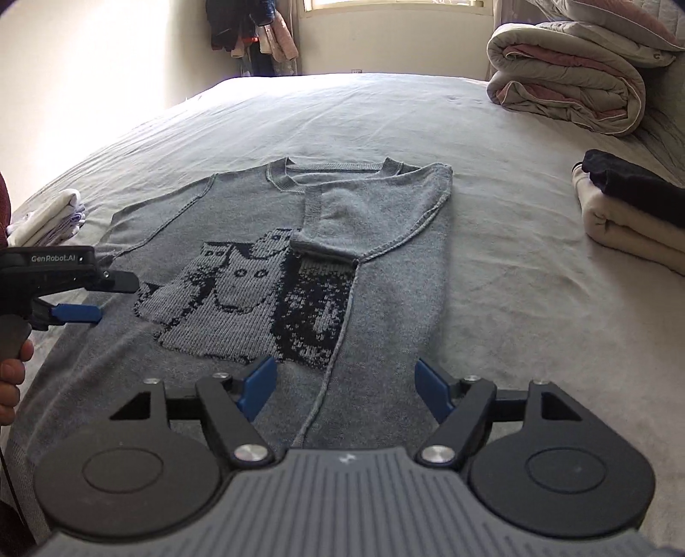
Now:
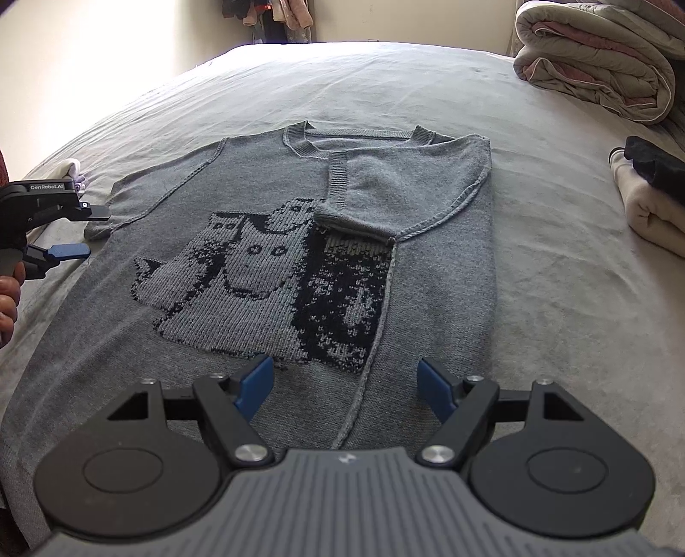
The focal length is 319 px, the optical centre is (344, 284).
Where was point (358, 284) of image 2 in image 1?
[326, 298]
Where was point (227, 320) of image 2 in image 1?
[217, 330]
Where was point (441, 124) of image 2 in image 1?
[410, 154]
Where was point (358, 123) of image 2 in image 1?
[334, 157]
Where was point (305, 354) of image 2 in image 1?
[281, 355]
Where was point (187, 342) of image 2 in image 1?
[183, 350]
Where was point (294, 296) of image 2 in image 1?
[273, 309]
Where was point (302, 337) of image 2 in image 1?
[279, 342]
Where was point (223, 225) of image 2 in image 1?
[213, 253]
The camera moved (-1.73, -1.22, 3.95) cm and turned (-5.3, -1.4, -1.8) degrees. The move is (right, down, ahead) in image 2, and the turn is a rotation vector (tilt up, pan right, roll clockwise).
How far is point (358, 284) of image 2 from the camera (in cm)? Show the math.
Match in image 1: (326, 298)
Lens distortion: small
With the camera's turn undone = (326, 298) rotated by (5.3, 1.4, 1.8) degrees = (334, 268)
Shift in x = 334 − 358 = -24 px
Pixels from centre = 334 − 344 = -10 px
Depth = (focal length × move right − pixels from centre × move ahead) ÷ shift = (319 × (-1.73) − (-10) × 3.95) ÷ (-24) = (-551.87 − (-39.5)) ÷ (-24) = -512.37 ÷ (-24) = 21.3 cm
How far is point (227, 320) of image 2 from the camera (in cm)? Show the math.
Match in image 1: (217, 330)
Lens distortion: too large to triangulate
Depth by eye ≈ 20.3 cm
